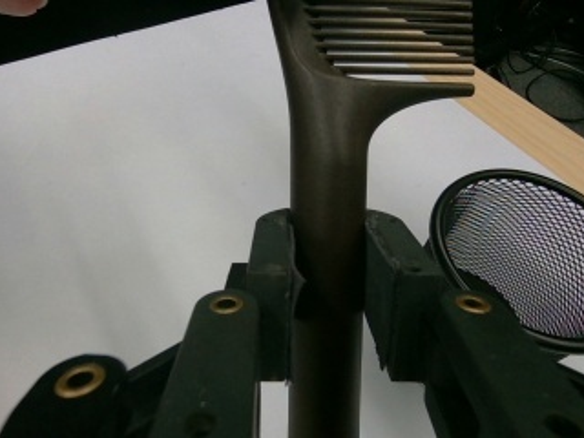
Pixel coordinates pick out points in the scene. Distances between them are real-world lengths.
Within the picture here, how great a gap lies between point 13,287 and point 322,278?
0.823 feet

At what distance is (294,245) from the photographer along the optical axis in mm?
80

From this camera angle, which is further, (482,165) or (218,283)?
(482,165)

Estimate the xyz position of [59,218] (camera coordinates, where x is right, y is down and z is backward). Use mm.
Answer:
(-166, -1, -281)

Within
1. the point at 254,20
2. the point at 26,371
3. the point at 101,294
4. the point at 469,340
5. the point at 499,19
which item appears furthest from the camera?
the point at 499,19

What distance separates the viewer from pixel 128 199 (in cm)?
29.4

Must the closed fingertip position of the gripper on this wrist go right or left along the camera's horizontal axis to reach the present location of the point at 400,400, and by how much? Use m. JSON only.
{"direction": "right", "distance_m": 0.052}

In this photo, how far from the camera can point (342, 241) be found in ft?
0.253

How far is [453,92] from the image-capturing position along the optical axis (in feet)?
0.256

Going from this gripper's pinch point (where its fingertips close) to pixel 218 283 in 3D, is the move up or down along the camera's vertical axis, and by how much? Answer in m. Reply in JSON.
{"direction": "down", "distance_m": 0.036}

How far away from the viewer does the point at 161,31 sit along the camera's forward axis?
42.7 centimetres

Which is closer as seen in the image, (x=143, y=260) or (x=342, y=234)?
(x=342, y=234)

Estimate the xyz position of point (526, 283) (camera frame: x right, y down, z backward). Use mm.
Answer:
(133, 37, -224)

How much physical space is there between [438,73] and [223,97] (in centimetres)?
31.7

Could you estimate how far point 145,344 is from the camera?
0.232 m

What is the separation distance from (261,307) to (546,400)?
4.1 centimetres

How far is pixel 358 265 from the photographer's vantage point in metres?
0.081

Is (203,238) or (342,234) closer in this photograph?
(342,234)

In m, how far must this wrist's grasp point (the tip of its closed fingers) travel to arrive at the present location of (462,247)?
0.152

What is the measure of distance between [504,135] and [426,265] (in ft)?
1.251

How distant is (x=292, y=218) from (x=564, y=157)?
15.65 inches

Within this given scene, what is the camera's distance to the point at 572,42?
1.654 metres

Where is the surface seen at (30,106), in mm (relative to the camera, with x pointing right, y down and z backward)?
(-231, -99, -347)

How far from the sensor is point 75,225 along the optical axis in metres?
0.278

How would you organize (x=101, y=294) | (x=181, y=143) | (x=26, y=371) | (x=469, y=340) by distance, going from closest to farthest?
1. (x=469, y=340)
2. (x=26, y=371)
3. (x=101, y=294)
4. (x=181, y=143)

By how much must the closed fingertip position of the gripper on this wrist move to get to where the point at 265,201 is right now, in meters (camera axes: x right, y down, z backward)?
(-0.028, -0.019, -0.186)

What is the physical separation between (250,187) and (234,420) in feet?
0.877
